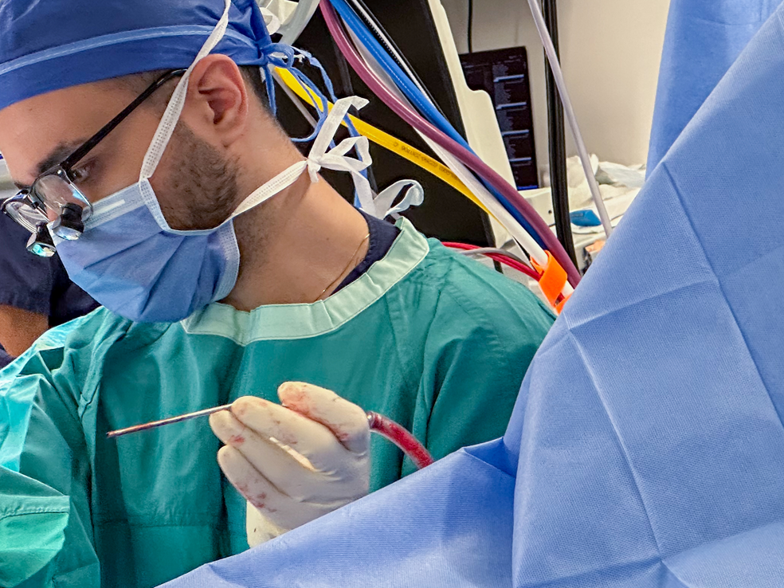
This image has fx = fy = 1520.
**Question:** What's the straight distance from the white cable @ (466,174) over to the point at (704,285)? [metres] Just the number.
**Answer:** 0.60

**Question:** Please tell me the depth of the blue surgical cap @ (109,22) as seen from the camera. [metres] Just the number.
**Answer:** 1.35

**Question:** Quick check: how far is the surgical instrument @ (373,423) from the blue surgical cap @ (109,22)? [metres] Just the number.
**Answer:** 0.46

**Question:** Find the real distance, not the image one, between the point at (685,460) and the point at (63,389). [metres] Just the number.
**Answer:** 0.70

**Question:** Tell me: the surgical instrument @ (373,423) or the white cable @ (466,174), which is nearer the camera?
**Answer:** surgical instrument

